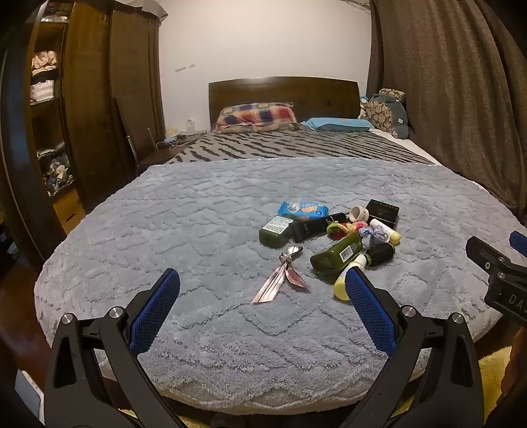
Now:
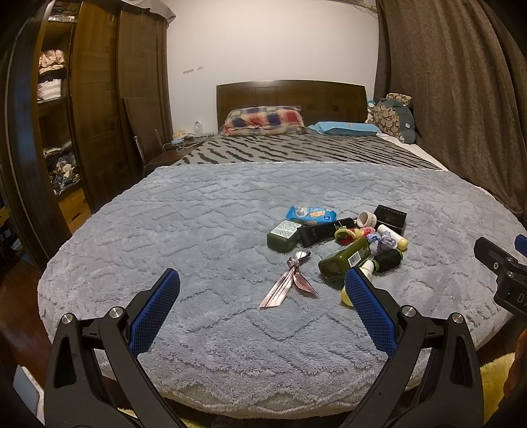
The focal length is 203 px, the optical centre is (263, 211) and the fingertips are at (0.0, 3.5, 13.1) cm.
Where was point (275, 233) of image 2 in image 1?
[267, 229]
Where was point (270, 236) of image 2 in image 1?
[262, 232]
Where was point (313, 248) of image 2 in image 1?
[305, 243]
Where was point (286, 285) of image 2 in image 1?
[278, 280]
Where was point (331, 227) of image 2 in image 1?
[323, 222]
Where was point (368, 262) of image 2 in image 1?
[360, 256]
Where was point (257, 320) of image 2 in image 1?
[249, 315]
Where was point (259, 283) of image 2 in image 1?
[252, 279]
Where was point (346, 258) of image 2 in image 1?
[338, 252]
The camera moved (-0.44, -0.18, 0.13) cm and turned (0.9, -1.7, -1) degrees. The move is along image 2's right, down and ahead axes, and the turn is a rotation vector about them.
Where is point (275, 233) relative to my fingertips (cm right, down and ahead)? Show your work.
Match in image 1: (267, 229)
Lens distortion: small
With the camera's turn undone = (267, 229) rotated by (-0.9, 1.7, 1) degrees = (273, 232)
Shift in x = 273 - 275 = -2 px, too small to triangulate
Depth ≈ 33.1 cm
Right of the camera = (x - centre x) × depth / focal length = (275 - 263) × 33.1 / 203 = 2.0 cm
Down from the camera = (y - centre y) × depth / focal length = (233 - 211) × 33.1 / 203 = 3.6 cm
Offset = (right, down, depth) - fingertips = (2.0, 3.6, 33.1) - (0.0, 3.5, 13.1) = (2.0, 0.1, 20.0) cm
Between the fingers? no
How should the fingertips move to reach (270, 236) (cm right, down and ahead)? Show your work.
Match in image 1: (262, 232)
Lens distortion: small
With the camera's turn undone = (262, 232) rotated by (-0.9, 1.7, 1) degrees = (268, 235)
Shift in x = 268 - 270 = -2 px, too small to triangulate
Depth ≈ 32.8 cm
Right of the camera = (x - centre x) × depth / focal length = (270 - 263) × 32.8 / 203 = 1.1 cm
Down from the camera = (y - centre y) × depth / focal length = (236 - 211) × 32.8 / 203 = 4.0 cm
Offset = (right, down, depth) - fingertips = (1.1, 4.0, 32.8) - (0.0, 3.5, 13.1) = (1.1, 0.5, 19.7) cm
Between the fingers? no
